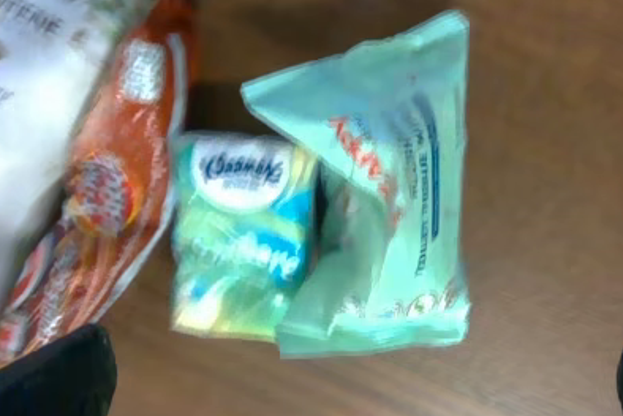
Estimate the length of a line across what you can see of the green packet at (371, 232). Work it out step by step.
Physical size: about 11.2 cm
Opposite edges: (354, 49), (382, 350)
Size in pixels = sqrt((382 - 354)^2 + (350 - 49)^2) = 302 px
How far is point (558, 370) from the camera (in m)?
0.220
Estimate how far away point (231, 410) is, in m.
0.222
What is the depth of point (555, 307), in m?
0.218
